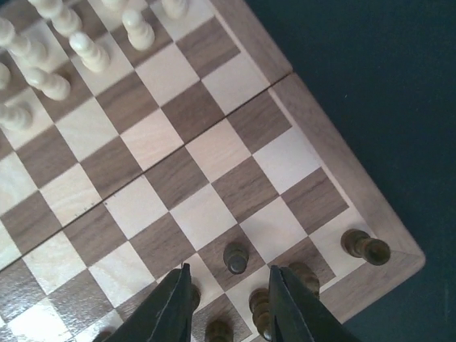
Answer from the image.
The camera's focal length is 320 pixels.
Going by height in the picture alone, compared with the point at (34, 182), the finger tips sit lower.
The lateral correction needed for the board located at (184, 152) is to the left.
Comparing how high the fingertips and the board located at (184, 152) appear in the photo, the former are lower.
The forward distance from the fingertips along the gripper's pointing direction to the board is 110 millimeters.
